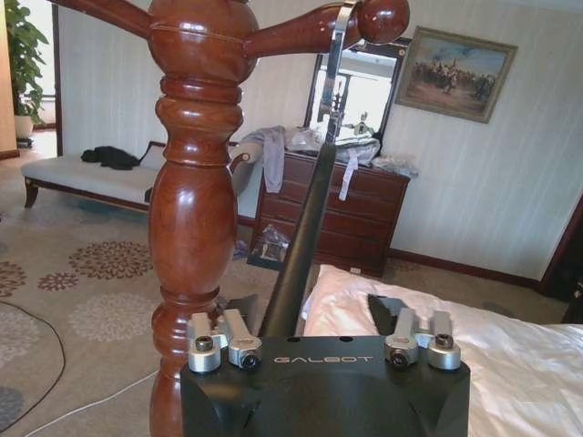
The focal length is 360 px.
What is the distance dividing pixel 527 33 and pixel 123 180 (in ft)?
11.309

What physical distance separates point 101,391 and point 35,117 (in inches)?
173.86

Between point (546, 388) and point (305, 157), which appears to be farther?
point (305, 157)

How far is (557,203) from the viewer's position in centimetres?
317.0

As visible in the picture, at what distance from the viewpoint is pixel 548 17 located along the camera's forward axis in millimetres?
2746

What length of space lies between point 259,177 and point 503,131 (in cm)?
217.8

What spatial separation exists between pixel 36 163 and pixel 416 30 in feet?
10.837

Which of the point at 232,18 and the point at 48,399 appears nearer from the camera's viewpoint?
the point at 232,18

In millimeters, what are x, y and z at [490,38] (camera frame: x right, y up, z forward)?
(1571, 1474, 2837)

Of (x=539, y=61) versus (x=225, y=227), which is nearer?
(x=225, y=227)

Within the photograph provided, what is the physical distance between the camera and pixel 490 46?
112.32 inches

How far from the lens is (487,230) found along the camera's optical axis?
10.909 ft

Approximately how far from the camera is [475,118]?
3.036m

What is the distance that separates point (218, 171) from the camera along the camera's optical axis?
31.9 cm

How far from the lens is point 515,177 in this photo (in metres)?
3.148

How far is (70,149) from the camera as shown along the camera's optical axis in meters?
3.577

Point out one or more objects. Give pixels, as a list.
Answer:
- hanger [304, 228]

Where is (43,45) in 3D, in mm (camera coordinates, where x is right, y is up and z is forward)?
(-2955, 2108, 4203)
